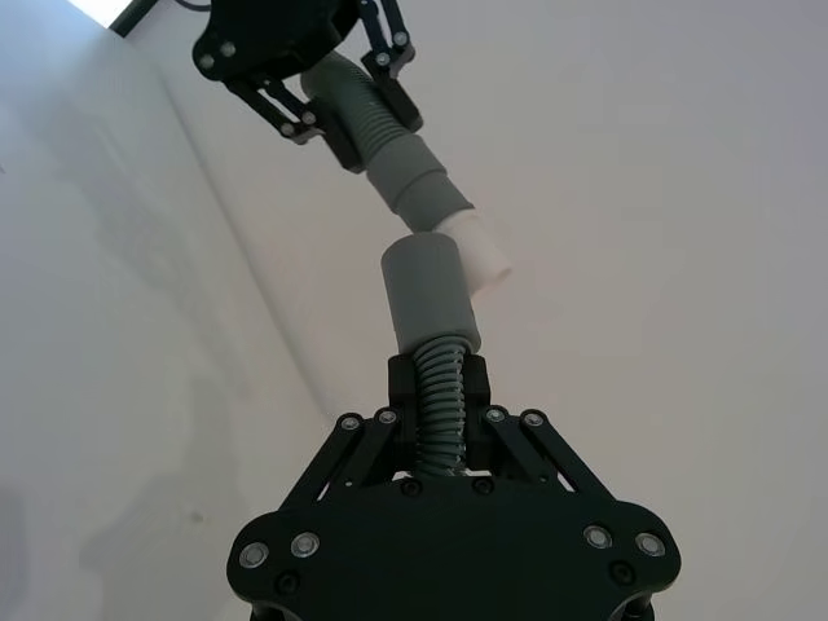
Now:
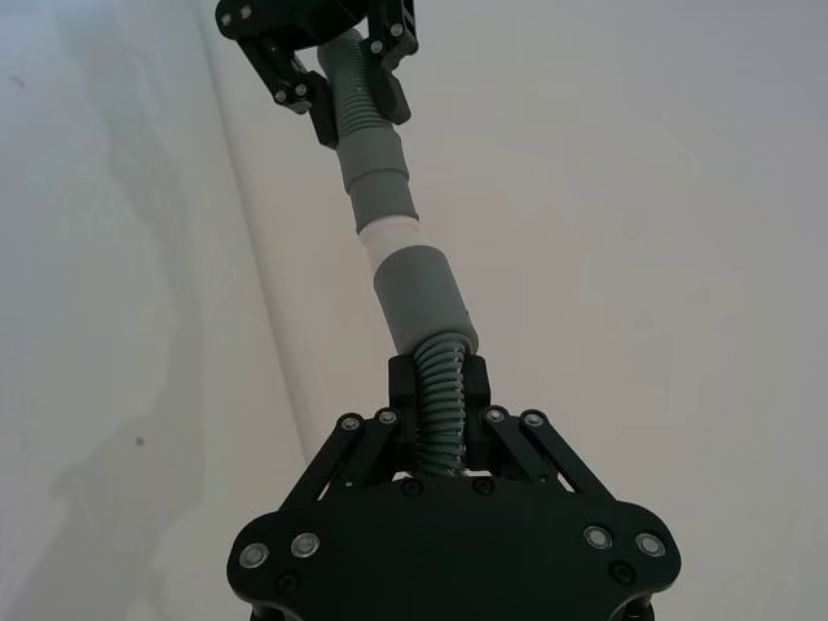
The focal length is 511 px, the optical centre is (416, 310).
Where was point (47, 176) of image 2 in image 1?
[31, 260]
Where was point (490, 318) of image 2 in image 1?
[515, 314]
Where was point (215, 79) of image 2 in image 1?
[180, 133]
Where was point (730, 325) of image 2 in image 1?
[760, 268]
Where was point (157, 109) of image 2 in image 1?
[129, 172]
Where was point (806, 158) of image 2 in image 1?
[792, 87]
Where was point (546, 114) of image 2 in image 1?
[521, 99]
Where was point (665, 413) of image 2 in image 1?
[719, 371]
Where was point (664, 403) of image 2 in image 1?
[715, 361]
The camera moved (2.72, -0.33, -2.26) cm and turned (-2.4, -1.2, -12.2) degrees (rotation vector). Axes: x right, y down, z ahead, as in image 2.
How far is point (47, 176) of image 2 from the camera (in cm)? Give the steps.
In image 1: (31, 260)
Lens distortion: small
Without the rotation = (31, 260) rotated by (2.4, 1.2, 12.2) degrees = (66, 161)
Shift in x = 66 − 47 = 19 px
Pixels from centre = 66 − 416 = -350 px
Depth = (focal length × move right − pixels from centre × move ahead) / shift = (511 × 2.72 − (-350) × (-2.26)) / 19 = (1389.92 − 791) / 19 = 598.92 / 19 = 31.5 cm
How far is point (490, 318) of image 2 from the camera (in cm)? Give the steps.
In image 1: (515, 314)
Lens distortion: small
Without the rotation = (515, 314) rotated by (2.4, 1.2, 12.2) degrees = (525, 315)
Shift in x = 525 − 490 = 35 px
Pixels from centre = 525 − 416 = 109 px
Depth = (focal length × move right − pixels from centre × move ahead) / shift = (511 × 2.72 − 109 × (-2.26)) / 35 = (1389.92 − (-246.34)) / 35 = 1636.26 / 35 = 46.8 cm
